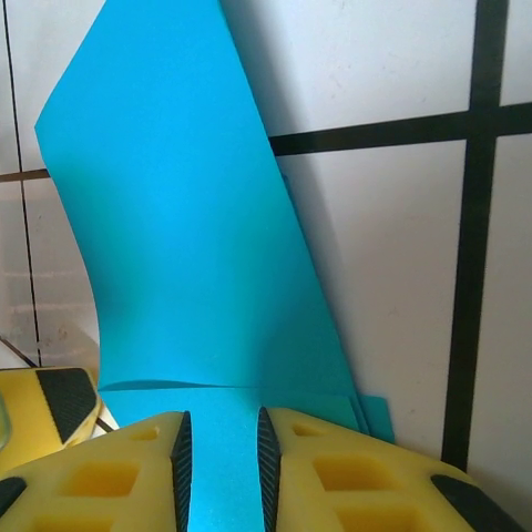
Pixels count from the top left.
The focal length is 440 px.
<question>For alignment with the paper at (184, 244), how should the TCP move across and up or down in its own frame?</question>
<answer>Left by 1.0 centimeters, up by 2.9 centimeters</answer>
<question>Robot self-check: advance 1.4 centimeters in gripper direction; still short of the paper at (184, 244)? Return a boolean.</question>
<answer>True</answer>
